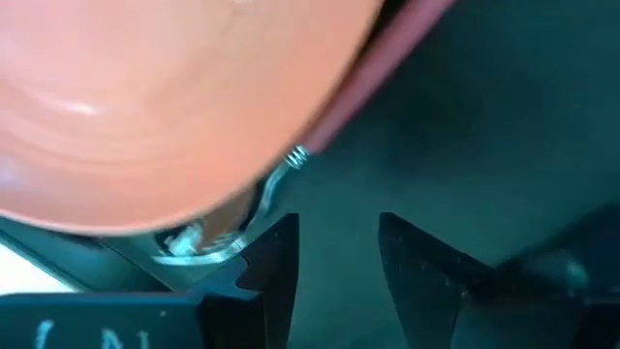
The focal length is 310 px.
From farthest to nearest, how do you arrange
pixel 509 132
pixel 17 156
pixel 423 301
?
pixel 17 156, pixel 509 132, pixel 423 301

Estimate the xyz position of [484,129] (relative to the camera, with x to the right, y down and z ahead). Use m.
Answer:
(0.060, -0.017, 0.108)

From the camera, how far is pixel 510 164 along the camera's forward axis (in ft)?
0.37

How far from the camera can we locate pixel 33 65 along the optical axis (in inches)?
5.24

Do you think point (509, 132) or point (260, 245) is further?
point (509, 132)

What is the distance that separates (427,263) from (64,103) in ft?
0.52

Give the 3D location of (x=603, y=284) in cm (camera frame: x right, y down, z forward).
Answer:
(11.9, 4.4, 12.7)

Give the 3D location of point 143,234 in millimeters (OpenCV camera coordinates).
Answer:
(-92, 31, 171)

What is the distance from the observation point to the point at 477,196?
12.1 cm

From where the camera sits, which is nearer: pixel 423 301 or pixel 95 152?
pixel 423 301

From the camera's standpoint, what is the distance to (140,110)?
0.13 metres

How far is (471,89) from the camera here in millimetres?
103

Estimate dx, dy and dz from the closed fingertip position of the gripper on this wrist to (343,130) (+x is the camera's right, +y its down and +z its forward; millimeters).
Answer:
(2, -37, 10)

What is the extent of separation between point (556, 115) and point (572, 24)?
2.7 cm

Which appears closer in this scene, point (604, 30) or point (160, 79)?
point (604, 30)

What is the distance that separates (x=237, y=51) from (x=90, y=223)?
0.09 meters

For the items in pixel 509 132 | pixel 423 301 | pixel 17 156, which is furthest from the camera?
pixel 17 156

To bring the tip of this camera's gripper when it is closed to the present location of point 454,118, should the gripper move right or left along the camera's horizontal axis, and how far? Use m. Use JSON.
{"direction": "right", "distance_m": 0.039}

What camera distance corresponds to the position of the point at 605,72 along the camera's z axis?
0.09m

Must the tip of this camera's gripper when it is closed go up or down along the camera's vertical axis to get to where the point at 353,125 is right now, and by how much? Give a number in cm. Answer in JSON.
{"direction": "up", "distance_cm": 3.9}

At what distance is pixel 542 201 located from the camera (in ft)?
0.38

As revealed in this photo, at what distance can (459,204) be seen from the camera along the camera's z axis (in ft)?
0.41

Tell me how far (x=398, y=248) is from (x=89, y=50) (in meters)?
0.14

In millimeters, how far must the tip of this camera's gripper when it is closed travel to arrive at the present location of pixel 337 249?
42

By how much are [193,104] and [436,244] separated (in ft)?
0.33

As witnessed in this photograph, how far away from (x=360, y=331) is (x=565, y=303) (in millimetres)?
153

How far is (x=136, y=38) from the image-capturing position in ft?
0.39
